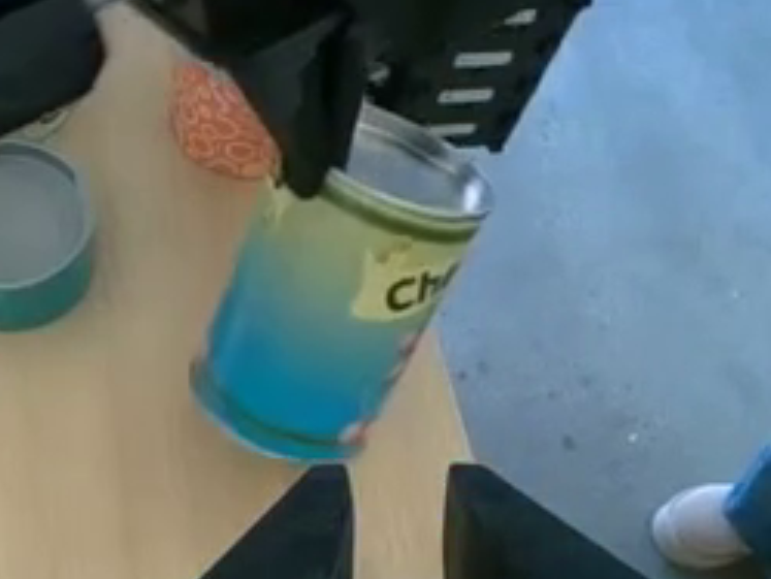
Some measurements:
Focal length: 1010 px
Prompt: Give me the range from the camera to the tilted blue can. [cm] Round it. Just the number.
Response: 30

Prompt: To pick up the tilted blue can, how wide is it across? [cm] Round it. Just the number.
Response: 6

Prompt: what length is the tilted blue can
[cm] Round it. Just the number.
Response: 12

